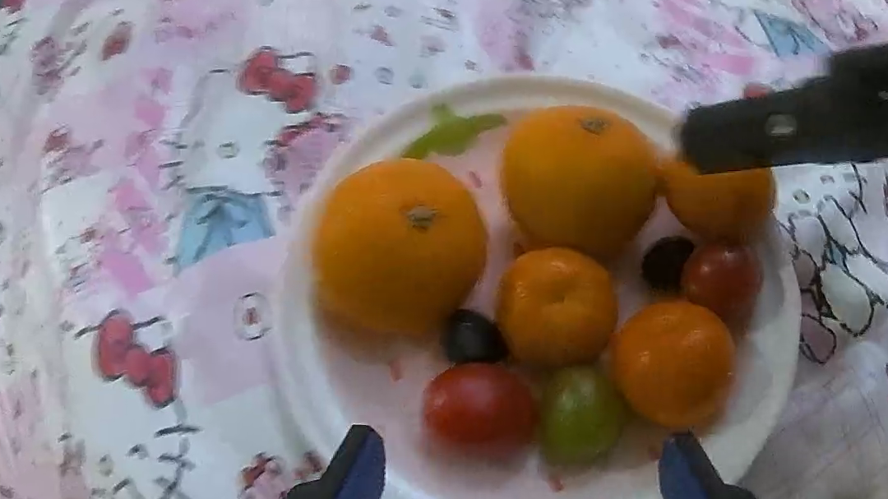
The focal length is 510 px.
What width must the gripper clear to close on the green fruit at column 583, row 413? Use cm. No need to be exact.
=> 3 cm
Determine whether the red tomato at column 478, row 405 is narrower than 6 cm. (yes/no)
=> Yes
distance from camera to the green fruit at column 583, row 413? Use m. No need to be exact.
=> 0.16 m
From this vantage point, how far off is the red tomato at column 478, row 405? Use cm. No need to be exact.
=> 16 cm
